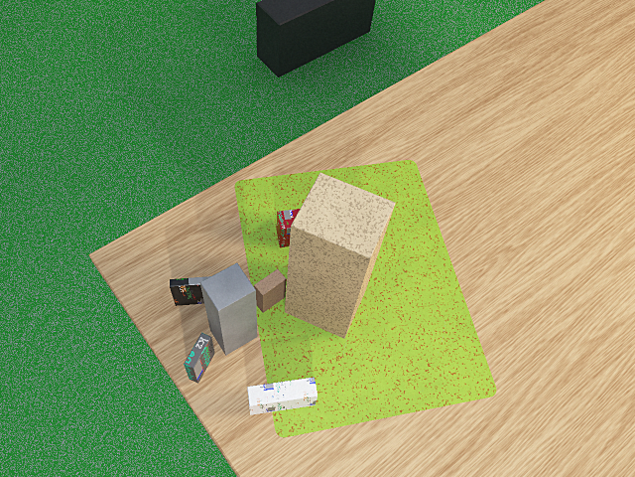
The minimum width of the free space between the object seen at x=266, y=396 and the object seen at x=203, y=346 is 0.069 m.
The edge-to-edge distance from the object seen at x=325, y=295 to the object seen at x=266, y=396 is 0.084 m.
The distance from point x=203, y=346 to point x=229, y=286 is 0.107 m.
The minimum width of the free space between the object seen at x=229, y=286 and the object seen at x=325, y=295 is 0.054 m.
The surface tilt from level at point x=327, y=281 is 90 degrees.
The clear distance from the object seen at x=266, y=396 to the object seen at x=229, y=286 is 0.066 m.
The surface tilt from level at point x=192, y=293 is 90 degrees.
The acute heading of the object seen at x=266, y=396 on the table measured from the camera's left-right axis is 10 degrees.
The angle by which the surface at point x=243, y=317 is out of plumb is 0 degrees.
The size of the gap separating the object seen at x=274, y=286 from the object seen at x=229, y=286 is 0.024 m.
